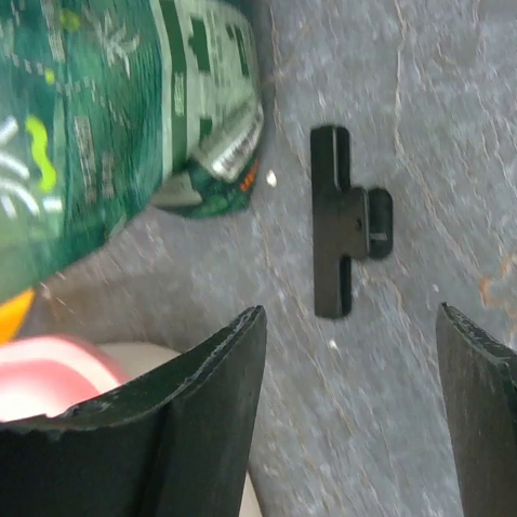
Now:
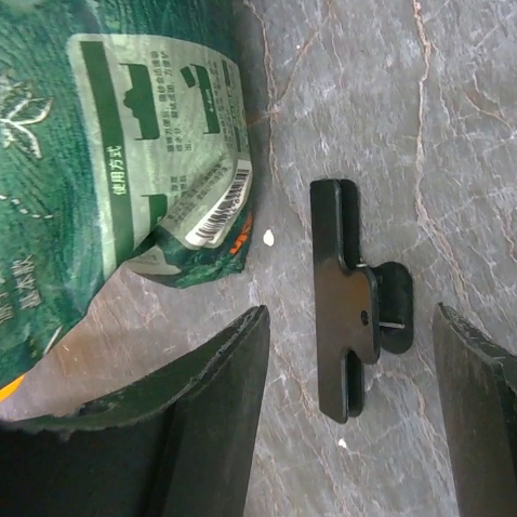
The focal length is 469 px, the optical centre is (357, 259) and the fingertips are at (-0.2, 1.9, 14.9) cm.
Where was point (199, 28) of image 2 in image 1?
out of view
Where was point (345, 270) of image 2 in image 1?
[341, 192]
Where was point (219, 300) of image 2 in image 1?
[223, 236]
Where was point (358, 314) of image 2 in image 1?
[353, 221]
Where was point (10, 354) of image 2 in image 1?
[91, 230]
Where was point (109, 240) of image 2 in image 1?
[168, 150]
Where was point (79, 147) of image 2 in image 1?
[156, 73]
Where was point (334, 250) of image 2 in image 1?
[332, 179]
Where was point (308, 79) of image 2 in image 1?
[309, 49]
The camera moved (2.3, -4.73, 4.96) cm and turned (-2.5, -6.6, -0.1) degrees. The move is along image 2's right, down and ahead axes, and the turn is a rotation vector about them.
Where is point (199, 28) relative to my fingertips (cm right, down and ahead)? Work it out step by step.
Same point in image 1: out of view, so can't triangulate
Estimated depth ≈ 15.9 cm
Right of the camera = (x - centre x) · depth / focal length = (199 - 357) · 15.9 / 469 = -5.4 cm
Down from the camera = (y - centre y) · depth / focal length = (28 - 259) · 15.9 / 469 = -7.8 cm
From the fingertips = (right, down, depth) - fingertips = (-5.4, -7.8, 15.9) - (-0.2, 1.9, 14.9) = (-5.2, -9.7, 1.0) cm
Would closing now pinch that exact spot? no
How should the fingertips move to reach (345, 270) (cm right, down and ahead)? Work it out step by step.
Same point in image 1: (341, 192)
Lens distortion: small
Corrected for the turn = (341, 192) rotated by (2.5, 6.6, 0.1) degrees = (395, 171)
Parallax in y = 171 - 270 = -99 px
Pixels from centre = 171 - 259 = -88 px
Depth = (focal length · move down - pixels from centre · move ahead) / parallax = (469 · (-4.73) - (-88) · 4.96) / (-99) = (-2218.37 - (-436.48)) / (-99) = -1781.89 / (-99) = 18.0 cm
Right of the camera = (x - centre x) · depth / focal length = (345 - 357) · 18.0 / 469 = -0.5 cm
Down from the camera = (y - centre y) · depth / focal length = (270 - 259) · 18.0 / 469 = 0.4 cm
From the fingertips = (right, down, depth) - fingertips = (-0.5, 0.4, 18.0) - (-0.2, 1.9, 14.9) = (-0.3, -1.5, 3.1) cm
Would closing now pinch that exact spot? no
